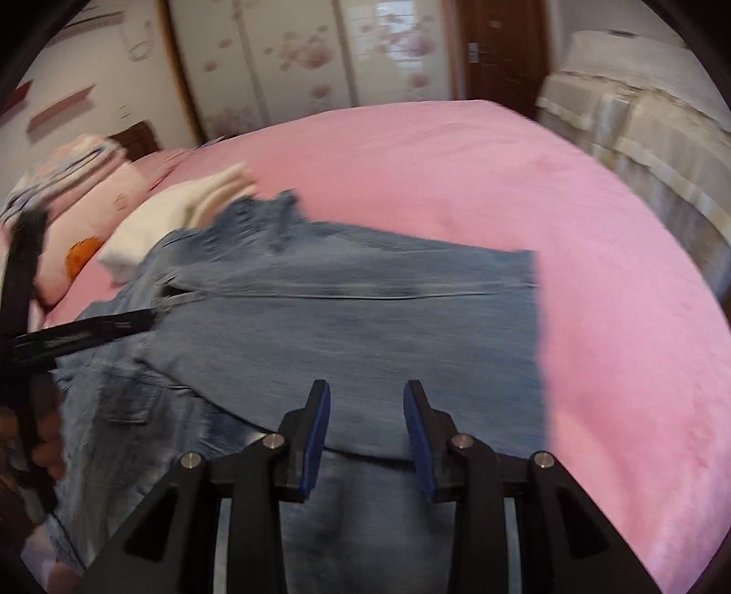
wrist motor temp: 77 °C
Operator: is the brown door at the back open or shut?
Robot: It looks shut.
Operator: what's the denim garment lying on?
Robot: the pink bed
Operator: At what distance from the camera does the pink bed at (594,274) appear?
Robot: 22.5 centimeters
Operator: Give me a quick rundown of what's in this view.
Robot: A blue denim garment is spread out on a pink bed, with the gripper's dark jaws in the foreground and another dark gripper with a hand at the left. Pillows and folded bedding sit at the left side of the bed. Behind it are pale wardrobe doors with a floral print, a brown door, and something draped in a pale frilly cover on the right.
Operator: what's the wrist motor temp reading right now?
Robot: The wrist motor is at 77 °C.
